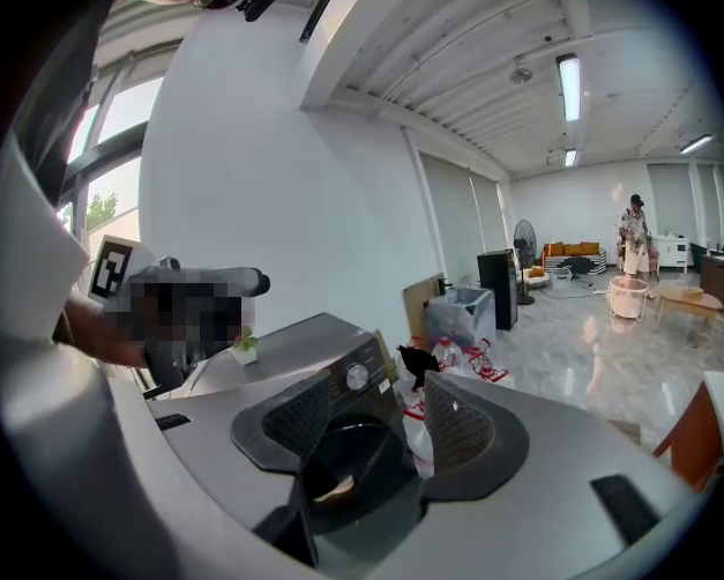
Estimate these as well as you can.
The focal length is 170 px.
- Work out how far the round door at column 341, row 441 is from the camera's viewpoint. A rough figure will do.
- Approximately 0.4 m
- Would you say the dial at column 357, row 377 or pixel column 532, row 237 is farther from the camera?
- Pixel column 532, row 237
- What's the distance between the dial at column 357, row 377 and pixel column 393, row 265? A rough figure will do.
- Approximately 1.2 m
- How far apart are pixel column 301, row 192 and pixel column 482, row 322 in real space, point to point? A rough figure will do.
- Approximately 1.7 m
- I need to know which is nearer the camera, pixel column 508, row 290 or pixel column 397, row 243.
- Pixel column 397, row 243
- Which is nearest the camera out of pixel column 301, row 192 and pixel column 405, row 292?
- Pixel column 301, row 192
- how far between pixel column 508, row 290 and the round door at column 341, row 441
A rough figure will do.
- Approximately 2.4 m
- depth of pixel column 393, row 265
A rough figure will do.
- Approximately 1.5 m
